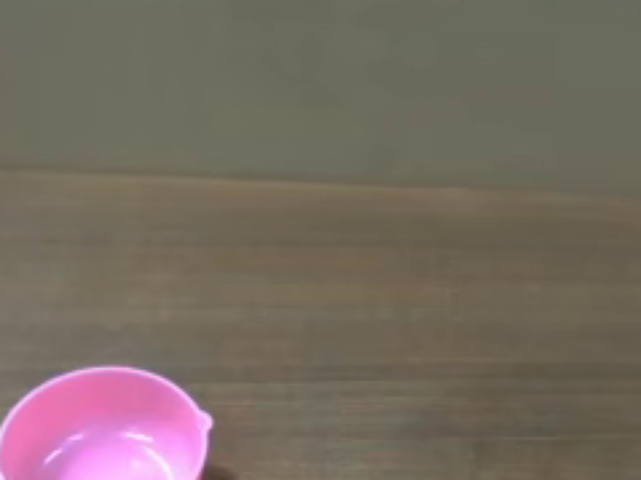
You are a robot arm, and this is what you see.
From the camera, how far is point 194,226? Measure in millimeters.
Roughly 556 millimeters from the viewpoint.
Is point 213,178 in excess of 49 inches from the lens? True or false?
False.
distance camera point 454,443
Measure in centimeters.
Approximately 37.7 centimeters.
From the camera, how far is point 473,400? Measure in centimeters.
Approximately 40.3 centimeters.
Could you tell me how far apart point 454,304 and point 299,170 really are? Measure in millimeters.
They're about 192 millimeters apart.
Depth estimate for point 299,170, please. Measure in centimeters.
The depth is 62.8 centimeters.
